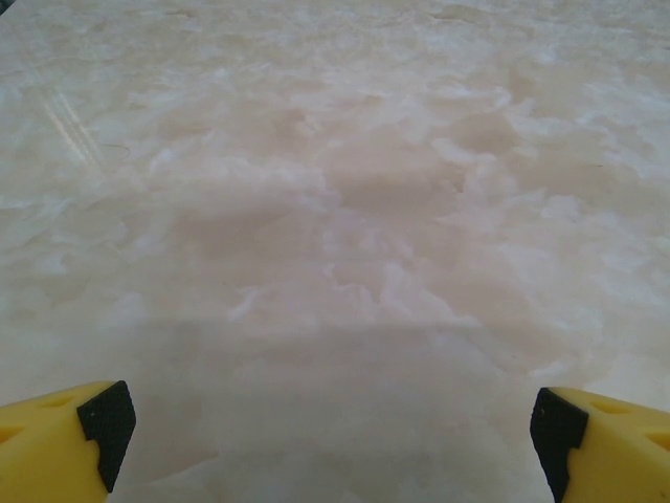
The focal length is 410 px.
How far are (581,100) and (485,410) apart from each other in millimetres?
204

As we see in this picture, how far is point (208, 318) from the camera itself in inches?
6.51

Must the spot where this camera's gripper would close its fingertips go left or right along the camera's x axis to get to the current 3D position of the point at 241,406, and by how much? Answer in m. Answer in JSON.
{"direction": "left", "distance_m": 0.031}

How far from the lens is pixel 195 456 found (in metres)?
0.135

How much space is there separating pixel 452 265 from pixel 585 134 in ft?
0.408

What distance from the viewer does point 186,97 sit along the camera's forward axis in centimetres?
25.6

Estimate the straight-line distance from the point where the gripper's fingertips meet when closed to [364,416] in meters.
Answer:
0.054

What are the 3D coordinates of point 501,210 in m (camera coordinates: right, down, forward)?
(0.083, -0.021, 0.196)

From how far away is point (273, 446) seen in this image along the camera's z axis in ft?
0.448

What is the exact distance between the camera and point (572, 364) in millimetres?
151

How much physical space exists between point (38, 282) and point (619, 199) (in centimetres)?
27.1

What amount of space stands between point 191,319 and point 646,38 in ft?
1.147

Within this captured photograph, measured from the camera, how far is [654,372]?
0.148m

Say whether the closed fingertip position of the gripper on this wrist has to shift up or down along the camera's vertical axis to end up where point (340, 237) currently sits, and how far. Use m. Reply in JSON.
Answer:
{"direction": "up", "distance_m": 0.042}

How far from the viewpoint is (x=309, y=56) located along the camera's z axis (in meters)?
0.281

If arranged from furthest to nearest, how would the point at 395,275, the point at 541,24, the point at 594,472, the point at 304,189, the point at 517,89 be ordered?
the point at 541,24 > the point at 517,89 > the point at 304,189 > the point at 395,275 > the point at 594,472

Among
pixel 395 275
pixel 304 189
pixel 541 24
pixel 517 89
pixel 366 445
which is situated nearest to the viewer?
pixel 366 445

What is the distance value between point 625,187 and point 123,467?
24.8 cm

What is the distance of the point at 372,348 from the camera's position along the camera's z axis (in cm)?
15.6

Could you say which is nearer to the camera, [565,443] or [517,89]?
[565,443]

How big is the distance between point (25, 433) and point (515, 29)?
0.353 meters

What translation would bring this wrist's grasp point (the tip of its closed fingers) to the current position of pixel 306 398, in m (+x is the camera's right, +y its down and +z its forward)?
(-0.009, 0.017, 0.052)

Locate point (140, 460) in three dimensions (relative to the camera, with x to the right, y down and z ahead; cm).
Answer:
(-6.2, 6.8, 13.5)

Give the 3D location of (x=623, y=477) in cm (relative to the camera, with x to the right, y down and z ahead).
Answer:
(4.8, 3.6, 6.7)

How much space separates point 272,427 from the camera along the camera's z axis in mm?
140

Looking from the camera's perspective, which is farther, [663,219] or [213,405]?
[663,219]

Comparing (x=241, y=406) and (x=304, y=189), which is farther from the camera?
(x=304, y=189)
